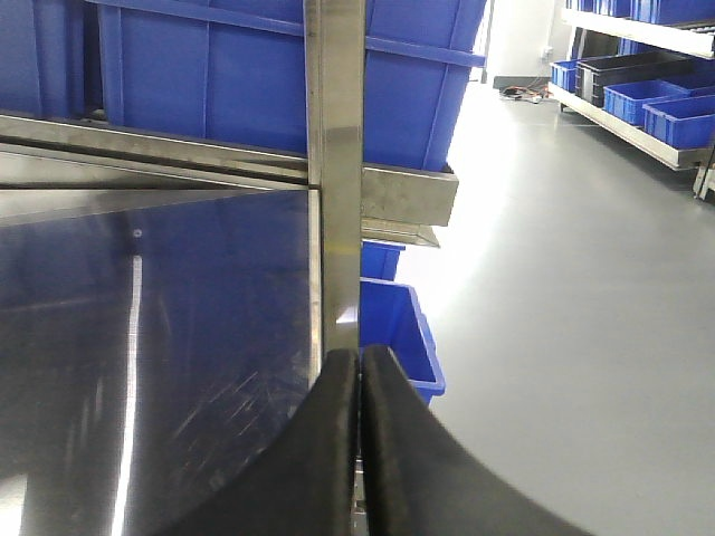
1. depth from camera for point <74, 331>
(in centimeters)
It's about 38.4 cm away.
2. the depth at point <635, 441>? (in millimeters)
Roughly 1334 mm.
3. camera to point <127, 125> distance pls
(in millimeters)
About 712 mm from the camera.
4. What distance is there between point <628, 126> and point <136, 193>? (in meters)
Around 3.115 m, point to point.
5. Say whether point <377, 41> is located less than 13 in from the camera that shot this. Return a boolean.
false
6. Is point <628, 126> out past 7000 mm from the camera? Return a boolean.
false
